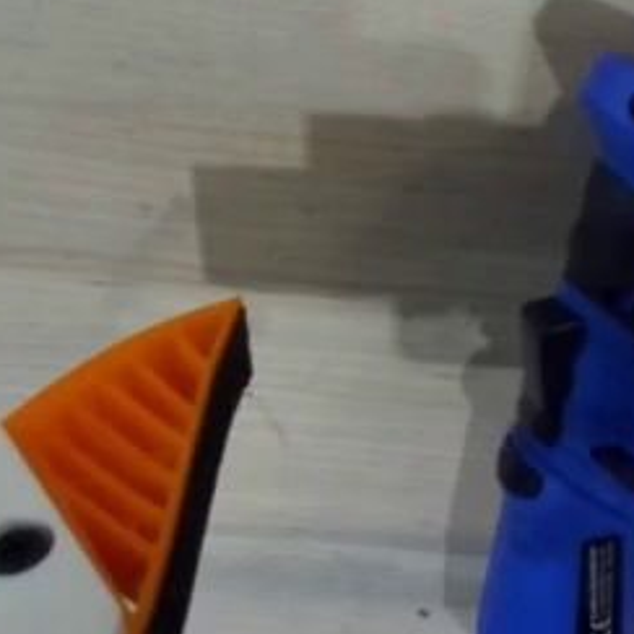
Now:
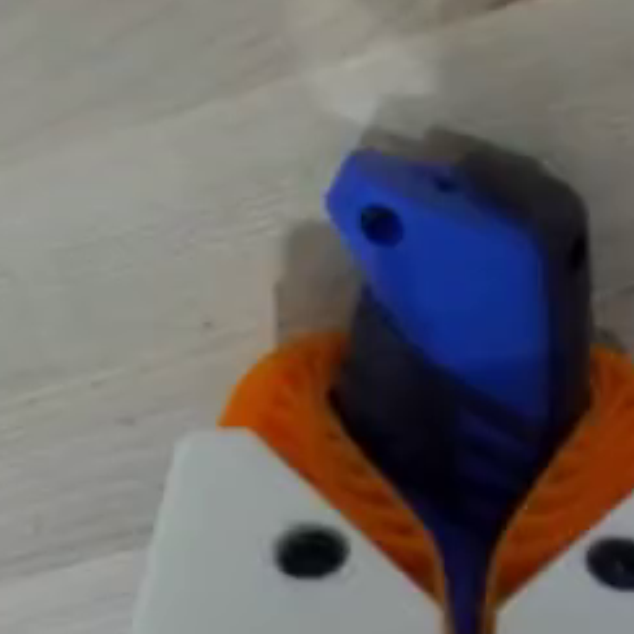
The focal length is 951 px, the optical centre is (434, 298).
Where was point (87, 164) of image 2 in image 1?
out of view
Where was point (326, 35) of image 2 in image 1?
out of view
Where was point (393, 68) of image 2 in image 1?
out of view
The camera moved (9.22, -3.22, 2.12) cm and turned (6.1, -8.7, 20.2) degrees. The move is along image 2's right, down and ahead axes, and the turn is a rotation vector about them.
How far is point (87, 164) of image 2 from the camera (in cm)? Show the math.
Match in image 1: out of view, so can't triangulate
Depth by eye ≈ 18.7 cm
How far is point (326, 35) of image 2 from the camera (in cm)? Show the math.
Match in image 1: out of view, so can't triangulate
Depth by eye ≈ 17.5 cm
